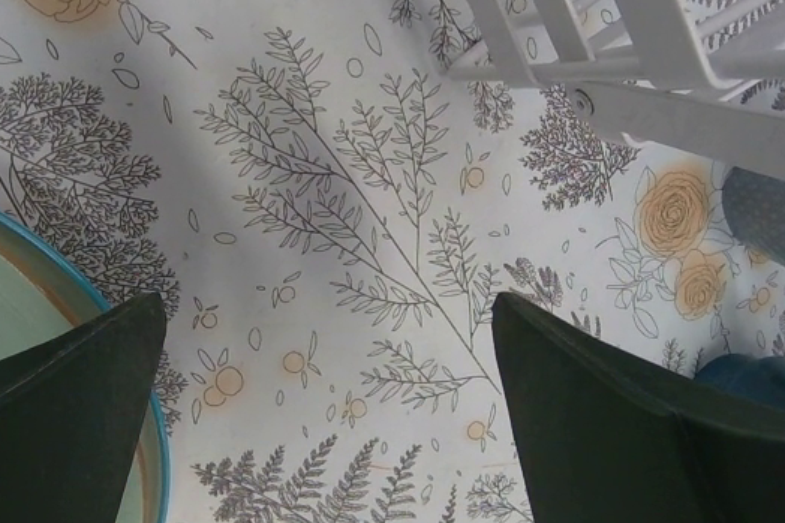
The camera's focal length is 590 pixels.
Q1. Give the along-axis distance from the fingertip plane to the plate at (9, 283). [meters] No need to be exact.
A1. 0.01 m.

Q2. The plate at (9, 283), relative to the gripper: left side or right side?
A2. Left.

